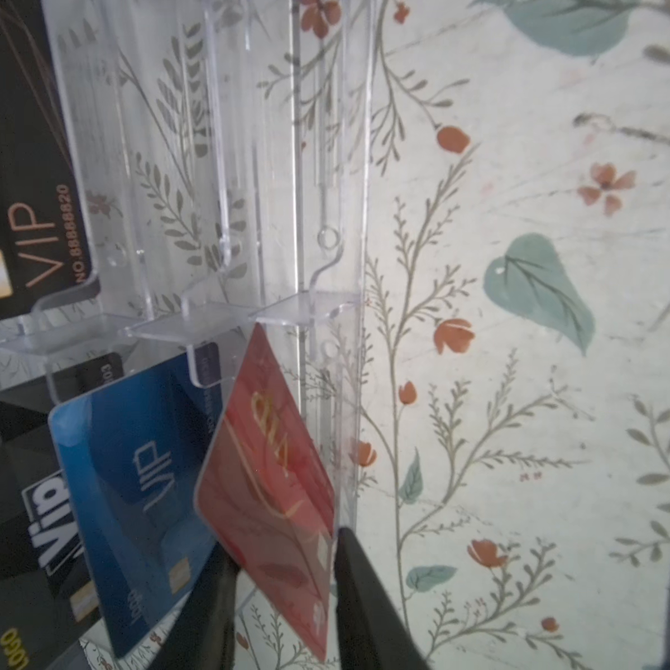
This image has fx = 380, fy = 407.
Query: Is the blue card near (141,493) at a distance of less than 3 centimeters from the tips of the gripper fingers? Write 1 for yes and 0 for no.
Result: 0
